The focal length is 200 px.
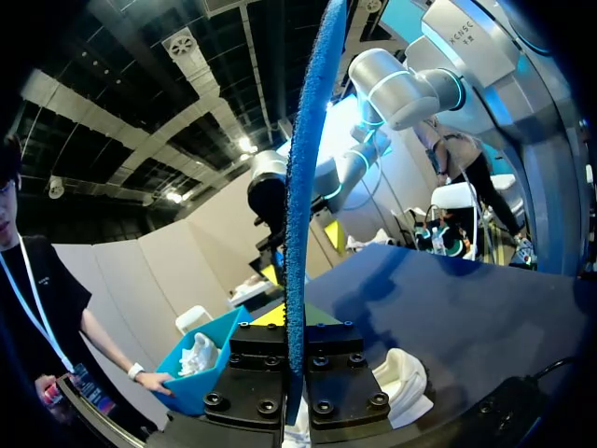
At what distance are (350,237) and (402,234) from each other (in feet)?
2.124

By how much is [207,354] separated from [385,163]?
2346mm

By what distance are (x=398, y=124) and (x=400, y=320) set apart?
42.1cm

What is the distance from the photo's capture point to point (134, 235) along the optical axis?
464.1 cm

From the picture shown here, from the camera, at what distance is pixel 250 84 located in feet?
12.708

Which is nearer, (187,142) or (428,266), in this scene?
(428,266)

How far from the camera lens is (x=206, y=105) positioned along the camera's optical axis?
357.2 centimetres

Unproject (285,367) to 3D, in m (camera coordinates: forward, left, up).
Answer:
(0.066, 0.004, -0.056)

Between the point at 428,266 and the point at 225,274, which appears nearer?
the point at 428,266

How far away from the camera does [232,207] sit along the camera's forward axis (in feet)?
7.863

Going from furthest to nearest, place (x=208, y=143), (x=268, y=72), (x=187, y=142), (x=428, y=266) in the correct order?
(x=208, y=143) → (x=187, y=142) → (x=268, y=72) → (x=428, y=266)

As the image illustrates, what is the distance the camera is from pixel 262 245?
0.309 m

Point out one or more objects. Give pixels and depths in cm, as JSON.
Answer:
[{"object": "insole", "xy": [303, 186], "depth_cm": 5.5}]

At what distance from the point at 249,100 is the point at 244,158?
7.441 feet

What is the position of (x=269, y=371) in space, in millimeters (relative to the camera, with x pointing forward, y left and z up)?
(61, 11, -56)

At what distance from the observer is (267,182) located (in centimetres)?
28.1

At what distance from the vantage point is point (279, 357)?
69 mm

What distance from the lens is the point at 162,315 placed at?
1.722 metres
